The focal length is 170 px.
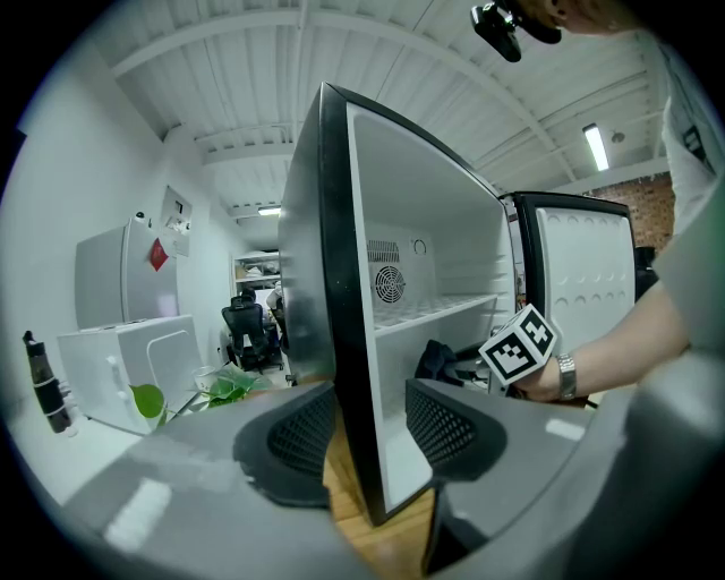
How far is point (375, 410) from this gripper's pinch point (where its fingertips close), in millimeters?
28

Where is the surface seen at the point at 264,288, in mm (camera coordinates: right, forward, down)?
(-2080, 3060, -121)

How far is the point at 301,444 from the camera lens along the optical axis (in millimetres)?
61

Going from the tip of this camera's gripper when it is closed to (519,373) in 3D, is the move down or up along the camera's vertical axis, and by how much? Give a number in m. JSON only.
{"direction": "down", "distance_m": 0.046}

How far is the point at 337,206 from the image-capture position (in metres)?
0.09

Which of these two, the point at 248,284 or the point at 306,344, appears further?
the point at 248,284

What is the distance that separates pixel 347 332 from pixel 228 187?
3.56m

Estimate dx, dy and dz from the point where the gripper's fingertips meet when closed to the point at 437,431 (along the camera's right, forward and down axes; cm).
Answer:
(2.4, -4.5, 1.1)

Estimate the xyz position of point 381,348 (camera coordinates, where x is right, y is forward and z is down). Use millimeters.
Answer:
(25, 369, 120)

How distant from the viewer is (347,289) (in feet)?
0.32

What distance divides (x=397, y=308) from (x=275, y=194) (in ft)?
11.49

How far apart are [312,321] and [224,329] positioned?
3.17 meters

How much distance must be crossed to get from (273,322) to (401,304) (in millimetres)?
2633

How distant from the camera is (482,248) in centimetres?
35.1

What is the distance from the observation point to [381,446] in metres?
0.12

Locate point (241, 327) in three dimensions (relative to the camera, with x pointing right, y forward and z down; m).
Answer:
(-1.638, 1.868, 0.429)

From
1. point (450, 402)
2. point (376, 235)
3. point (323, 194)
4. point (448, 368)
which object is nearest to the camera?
point (450, 402)

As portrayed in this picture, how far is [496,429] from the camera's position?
0.04m

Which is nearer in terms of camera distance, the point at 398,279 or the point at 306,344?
the point at 306,344

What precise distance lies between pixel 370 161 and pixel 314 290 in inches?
6.34

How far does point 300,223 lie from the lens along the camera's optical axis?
0.441 ft

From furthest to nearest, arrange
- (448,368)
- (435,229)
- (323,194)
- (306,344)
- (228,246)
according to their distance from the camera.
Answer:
1. (228,246)
2. (435,229)
3. (448,368)
4. (306,344)
5. (323,194)

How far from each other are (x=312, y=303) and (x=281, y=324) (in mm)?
2118

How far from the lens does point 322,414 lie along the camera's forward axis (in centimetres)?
8.1

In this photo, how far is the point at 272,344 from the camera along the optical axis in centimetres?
233.0

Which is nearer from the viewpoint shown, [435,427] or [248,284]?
[435,427]

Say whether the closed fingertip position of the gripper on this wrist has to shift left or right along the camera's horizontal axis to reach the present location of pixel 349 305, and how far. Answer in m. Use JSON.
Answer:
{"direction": "left", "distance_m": 0.020}
